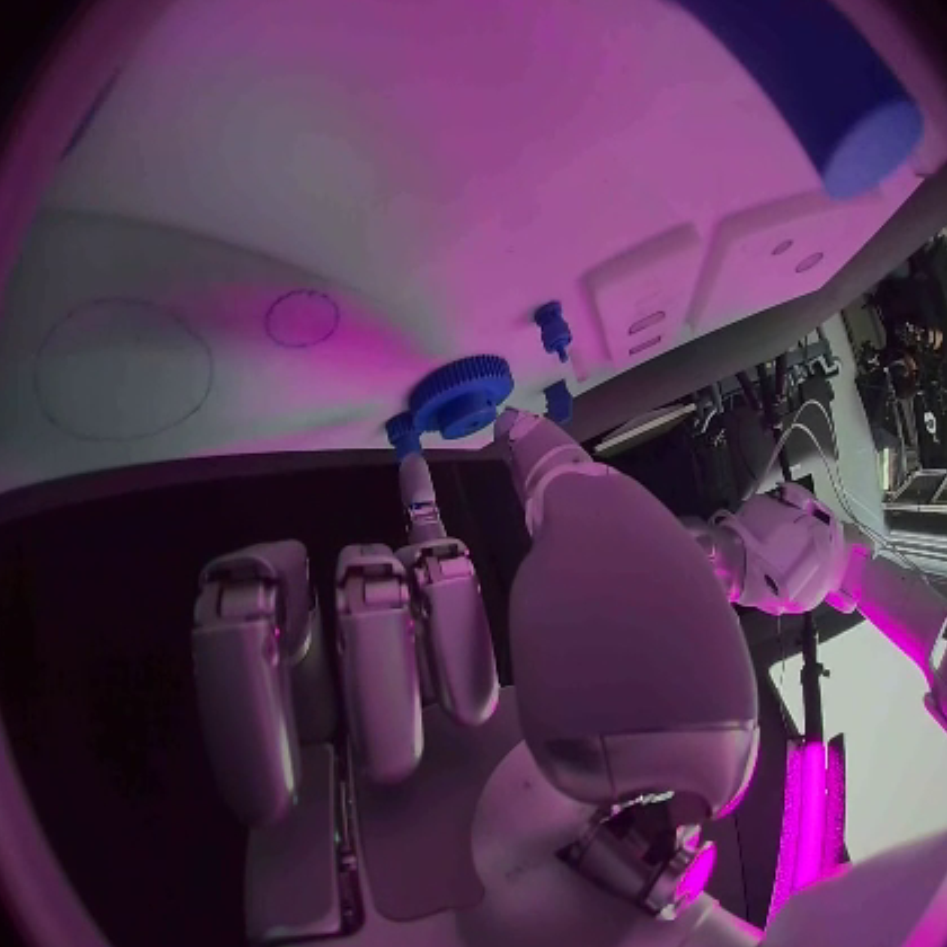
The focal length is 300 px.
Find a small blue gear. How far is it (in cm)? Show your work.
Pixel: (463, 397)
Edge pixels: (412, 423), (511, 373)
Apparent size = sqrt((511 - 412)^2 + (423 - 373)^2) = 111 px
Physical size: about 5.8 cm
Depth = focal length * physical size / apparent size = 300 * 5.8 / 111 = 15.7 cm
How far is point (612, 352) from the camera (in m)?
0.181
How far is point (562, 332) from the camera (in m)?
0.124
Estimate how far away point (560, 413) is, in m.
0.229
